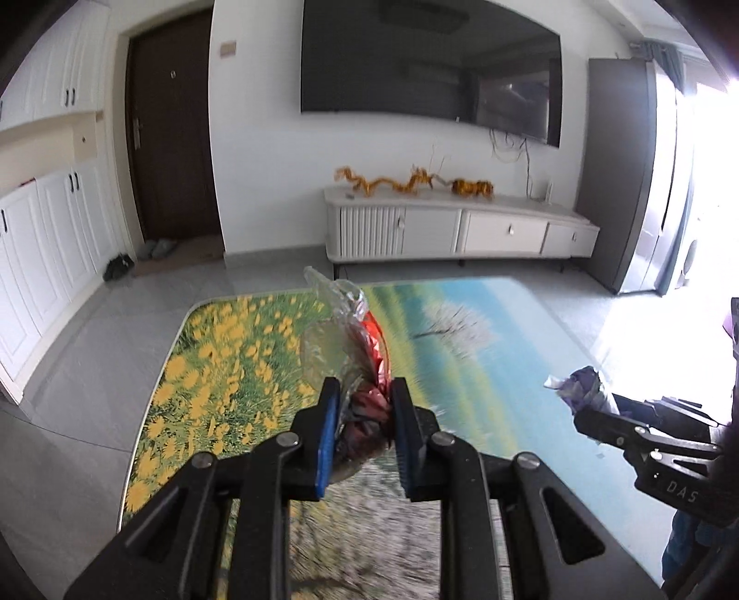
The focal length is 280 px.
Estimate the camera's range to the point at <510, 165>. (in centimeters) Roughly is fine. approx. 143 cm
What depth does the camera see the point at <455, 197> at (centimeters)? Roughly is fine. approx. 130 cm
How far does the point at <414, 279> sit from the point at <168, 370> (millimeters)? approx. 1250 mm
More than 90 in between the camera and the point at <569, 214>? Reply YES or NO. NO
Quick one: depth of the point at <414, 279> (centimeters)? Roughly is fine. approx. 141 cm
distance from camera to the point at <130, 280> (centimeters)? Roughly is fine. approx. 145 cm
